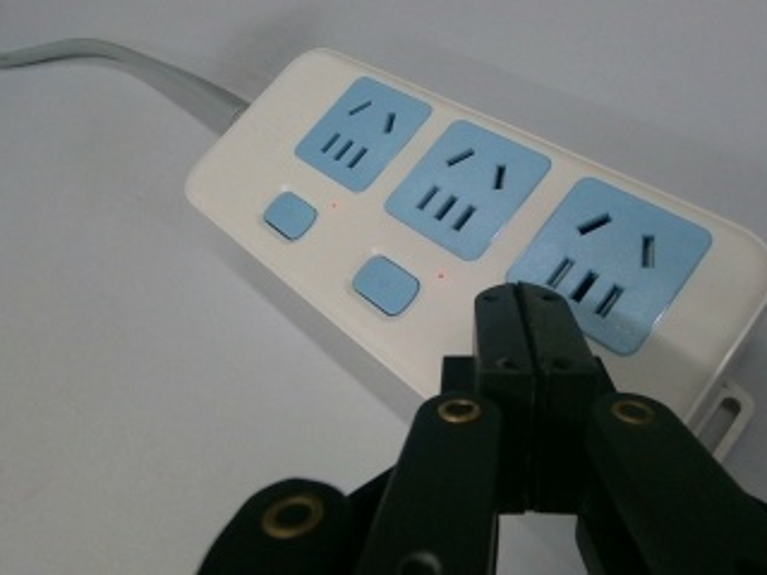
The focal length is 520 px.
Is the small blue switch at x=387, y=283 thinner than 0.028 m across? (Y/N)
Answer:
Y
In camera terms, the target is the white power strip at x=401, y=204: what left/right, up/down and forward/back move should the small blue switch at x=387, y=283 make to get there? I need it in m. Count right and down and forward as positive.
Answer:
0.003, -0.021, 0.009
